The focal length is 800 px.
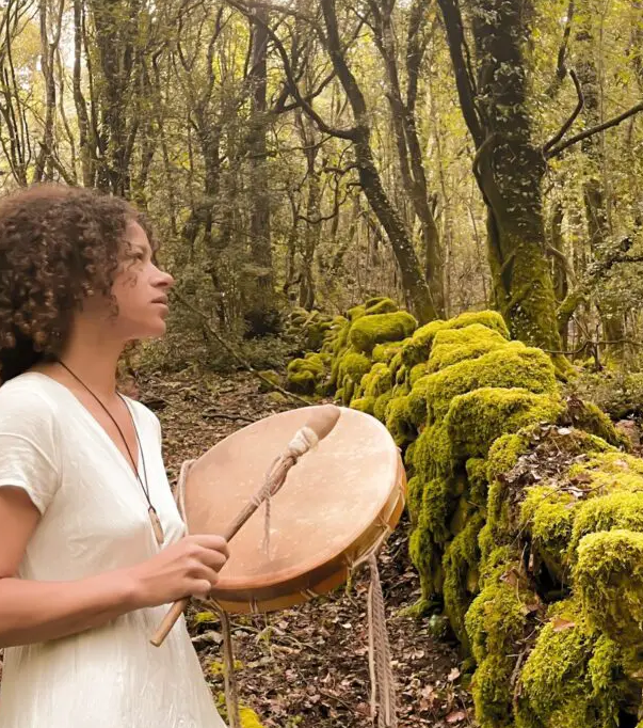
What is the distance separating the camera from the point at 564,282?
15211mm

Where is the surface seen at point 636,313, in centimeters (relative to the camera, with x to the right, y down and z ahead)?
(462, -75, 1169)

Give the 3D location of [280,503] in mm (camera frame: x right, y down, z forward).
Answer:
(-110, 378, 2192)

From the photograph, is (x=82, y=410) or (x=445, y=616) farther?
(x=445, y=616)

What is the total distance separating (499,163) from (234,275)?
7.12 meters

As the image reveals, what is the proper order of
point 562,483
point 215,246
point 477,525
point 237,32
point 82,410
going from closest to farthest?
point 82,410, point 562,483, point 477,525, point 215,246, point 237,32

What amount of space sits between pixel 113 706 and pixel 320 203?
69.6ft

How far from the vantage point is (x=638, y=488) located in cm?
286

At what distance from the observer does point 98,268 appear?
1.65 metres

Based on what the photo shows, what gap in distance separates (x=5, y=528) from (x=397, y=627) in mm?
4413

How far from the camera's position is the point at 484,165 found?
952cm

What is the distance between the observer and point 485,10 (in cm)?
946

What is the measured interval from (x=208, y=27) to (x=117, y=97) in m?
8.20

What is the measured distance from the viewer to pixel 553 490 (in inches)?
130

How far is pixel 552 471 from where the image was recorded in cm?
358

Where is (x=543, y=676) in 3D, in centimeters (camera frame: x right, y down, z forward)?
(72, 101, 261)

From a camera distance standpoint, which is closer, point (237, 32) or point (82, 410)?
point (82, 410)

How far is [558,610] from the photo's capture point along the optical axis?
2838mm

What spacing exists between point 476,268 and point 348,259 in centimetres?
411

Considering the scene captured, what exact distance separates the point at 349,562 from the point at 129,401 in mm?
623

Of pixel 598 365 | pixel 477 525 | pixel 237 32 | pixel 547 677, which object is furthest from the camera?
pixel 237 32

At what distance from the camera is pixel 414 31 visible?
1489 cm

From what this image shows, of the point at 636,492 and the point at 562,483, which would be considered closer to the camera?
the point at 636,492
